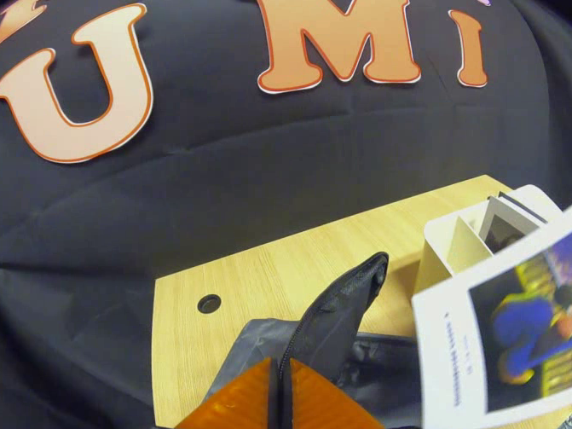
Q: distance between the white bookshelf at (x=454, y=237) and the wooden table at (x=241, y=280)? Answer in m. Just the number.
0.443
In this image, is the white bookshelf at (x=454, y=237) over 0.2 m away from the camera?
yes
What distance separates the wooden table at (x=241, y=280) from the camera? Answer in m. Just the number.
0.578
